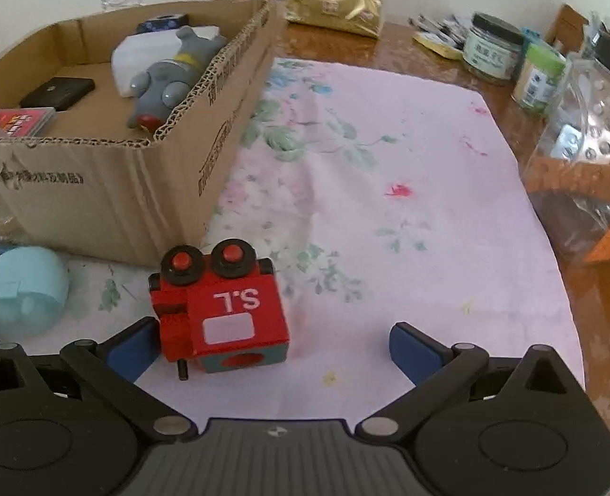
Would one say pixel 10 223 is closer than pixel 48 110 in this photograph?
Yes

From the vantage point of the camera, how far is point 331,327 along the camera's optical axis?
0.504 ft

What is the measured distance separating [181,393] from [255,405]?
0.100ft

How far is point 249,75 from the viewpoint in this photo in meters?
0.21

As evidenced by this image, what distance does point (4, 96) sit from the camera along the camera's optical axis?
0.706 feet

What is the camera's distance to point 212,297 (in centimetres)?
12.7

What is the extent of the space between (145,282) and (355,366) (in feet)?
0.34

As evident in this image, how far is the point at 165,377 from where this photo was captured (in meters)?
0.13

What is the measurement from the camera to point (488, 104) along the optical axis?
0.32 metres

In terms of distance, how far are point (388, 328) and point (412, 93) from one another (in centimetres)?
24.1

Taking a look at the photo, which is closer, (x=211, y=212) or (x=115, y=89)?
(x=211, y=212)

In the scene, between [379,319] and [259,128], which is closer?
[379,319]

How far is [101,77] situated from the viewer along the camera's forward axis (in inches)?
10.56

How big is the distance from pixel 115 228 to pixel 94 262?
1.66 inches

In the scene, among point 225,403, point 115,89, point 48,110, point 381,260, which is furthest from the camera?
point 115,89

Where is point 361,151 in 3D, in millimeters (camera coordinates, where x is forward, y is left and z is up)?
(232, -39, 65)

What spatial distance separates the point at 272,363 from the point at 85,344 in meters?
0.08

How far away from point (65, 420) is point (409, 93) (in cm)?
33.5

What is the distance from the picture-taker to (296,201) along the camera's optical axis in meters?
0.20

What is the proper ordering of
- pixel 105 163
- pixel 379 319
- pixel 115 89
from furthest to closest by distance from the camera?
pixel 115 89 → pixel 379 319 → pixel 105 163

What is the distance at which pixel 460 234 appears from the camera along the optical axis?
19.4cm

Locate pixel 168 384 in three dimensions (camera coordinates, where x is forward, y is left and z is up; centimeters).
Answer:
(13.0, 5.5, -5.7)

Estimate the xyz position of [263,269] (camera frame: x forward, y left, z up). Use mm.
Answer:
(142, 17, -9)
